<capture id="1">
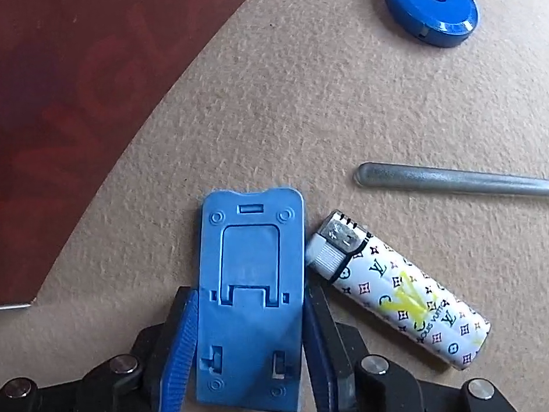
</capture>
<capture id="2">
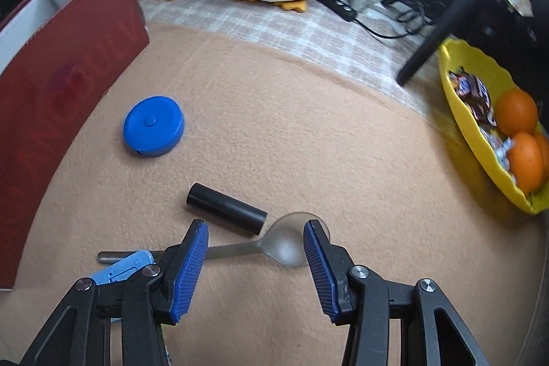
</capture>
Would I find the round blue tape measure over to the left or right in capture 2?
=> left
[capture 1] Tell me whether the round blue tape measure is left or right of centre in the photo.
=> right
